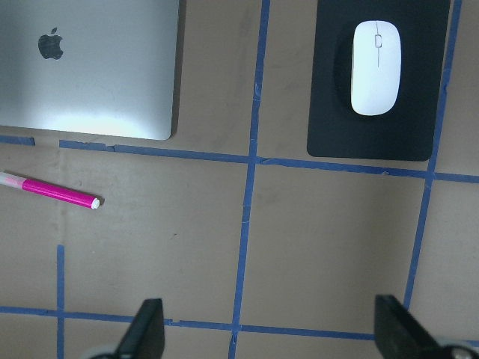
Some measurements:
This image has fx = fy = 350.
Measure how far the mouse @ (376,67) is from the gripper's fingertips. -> ~14 in
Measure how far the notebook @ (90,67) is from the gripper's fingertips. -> ~15 in
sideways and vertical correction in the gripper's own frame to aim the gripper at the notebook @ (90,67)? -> left by 8 in, up by 7 in
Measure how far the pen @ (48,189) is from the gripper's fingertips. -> ~15 in
